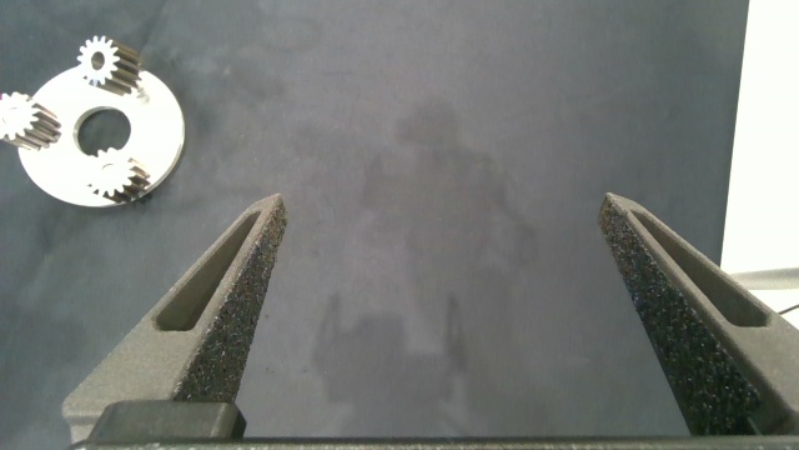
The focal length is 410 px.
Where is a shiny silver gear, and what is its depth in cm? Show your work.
Location: (29, 123)
Endpoints: (29, 98), (29, 149)
Size in pixels = 149 − 98 = 51 px
Actual size ≈ 4.3 cm
Depth = focal length × actual size ÷ size in pixels = 410 × 4.3 ÷ 51 = 34.6 cm
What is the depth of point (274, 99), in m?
0.393
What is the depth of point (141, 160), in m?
0.366
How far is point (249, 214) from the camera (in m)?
0.112
